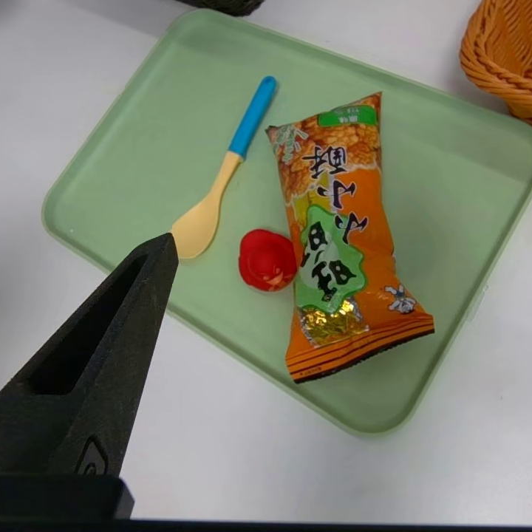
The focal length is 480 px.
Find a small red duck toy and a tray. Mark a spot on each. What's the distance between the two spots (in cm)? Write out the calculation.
Small red duck toy: pixel (266, 252), depth ≈ 35.8 cm
Tray: pixel (463, 154), depth ≈ 38.4 cm
Gap in the image plane ≈ 17.4 cm
Depth gap = 38.4 − 35.8 = 2.6 cm
Distance = √(gap in the image plane² + depth gap²) = √(17.4² + 2.6²) = 17.6 cm
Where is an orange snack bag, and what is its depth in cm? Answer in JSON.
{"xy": [358, 312], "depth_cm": 31.3}
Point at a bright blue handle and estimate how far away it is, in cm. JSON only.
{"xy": [263, 97], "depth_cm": 42.2}
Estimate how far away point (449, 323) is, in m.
0.35
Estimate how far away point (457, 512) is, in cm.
31.1
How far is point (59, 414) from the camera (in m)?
0.07
